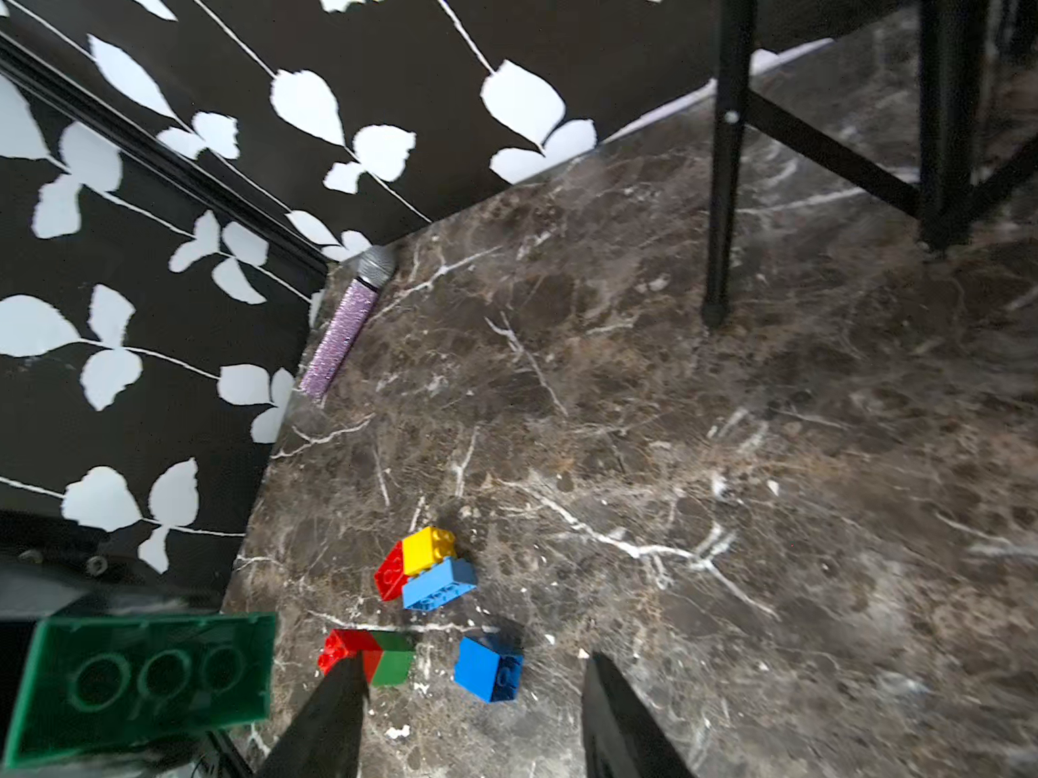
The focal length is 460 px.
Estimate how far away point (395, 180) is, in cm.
65.7
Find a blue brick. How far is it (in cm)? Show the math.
Position in the image: (445, 582)
Opposite edges: (403, 603), (472, 566)
Apparent span = √((472 - 403)² + (603 - 566)²) = 78 px
Actual span ≈ 7.2 cm
Distance = focal length · actual span / apparent span = 460 · 7.2 / 78 = 42.5 cm
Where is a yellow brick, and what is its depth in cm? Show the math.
Position in the image: (427, 545)
Opposite edges: (403, 560), (452, 535)
Apparent span = √((452 - 403)² + (560 - 535)²) = 55 px
Actual span ≈ 5.2 cm
Distance = focal length · actual span / apparent span = 460 · 5.2 / 55 = 43.5 cm
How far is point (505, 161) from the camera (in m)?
0.572
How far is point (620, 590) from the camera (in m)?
0.323
